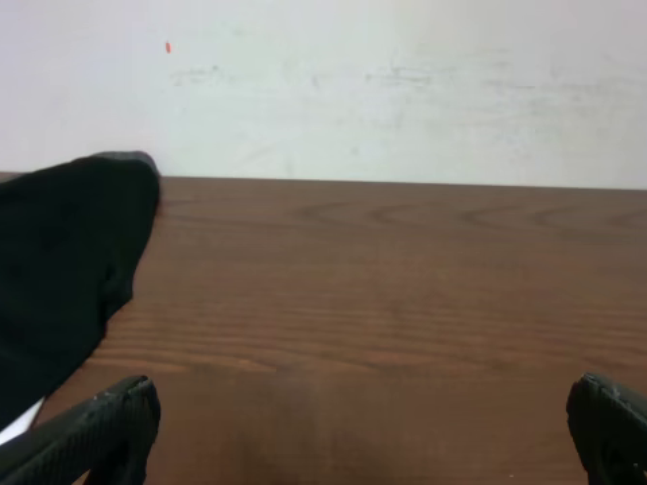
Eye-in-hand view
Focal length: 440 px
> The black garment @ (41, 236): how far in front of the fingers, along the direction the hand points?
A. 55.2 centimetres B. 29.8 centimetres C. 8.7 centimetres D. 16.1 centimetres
B
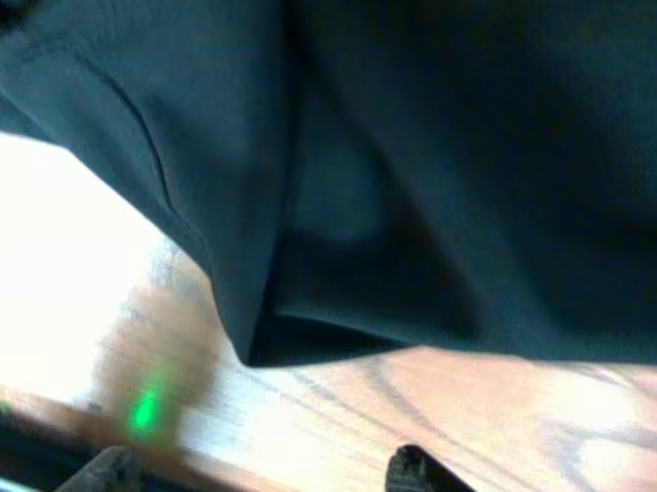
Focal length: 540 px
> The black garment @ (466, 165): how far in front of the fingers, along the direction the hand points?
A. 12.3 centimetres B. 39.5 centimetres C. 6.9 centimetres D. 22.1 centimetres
C
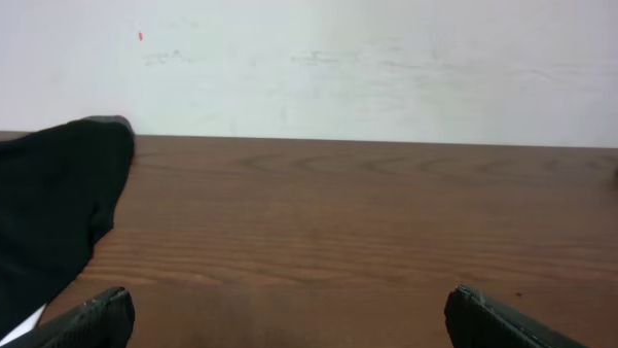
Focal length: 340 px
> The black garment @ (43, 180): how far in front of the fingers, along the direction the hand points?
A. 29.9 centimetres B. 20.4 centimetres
A
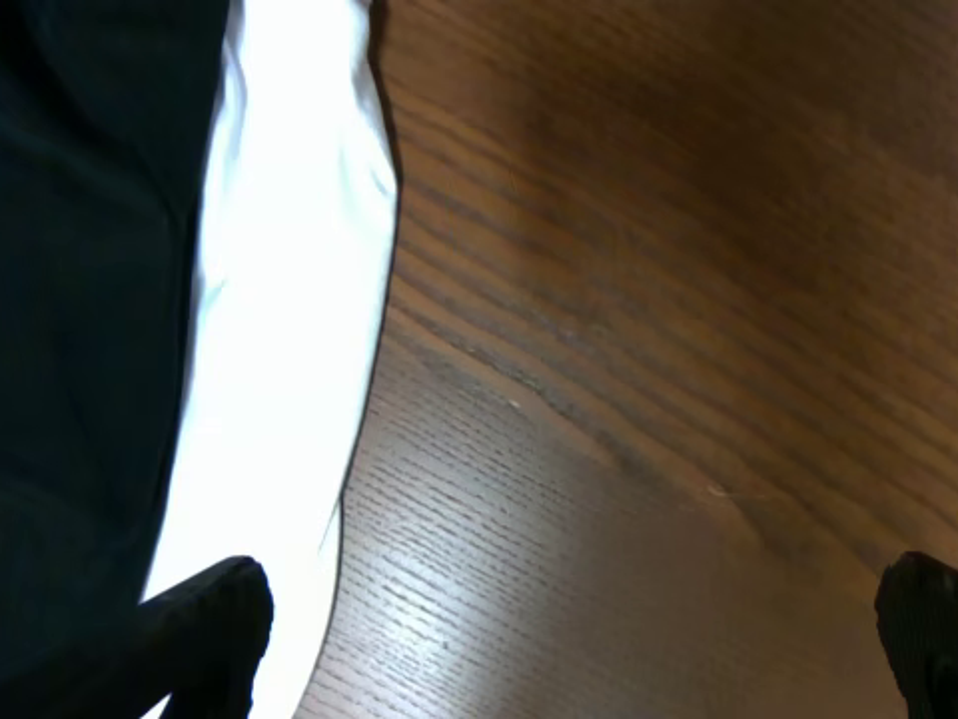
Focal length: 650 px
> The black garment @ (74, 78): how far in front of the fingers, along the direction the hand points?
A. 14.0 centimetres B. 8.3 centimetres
A
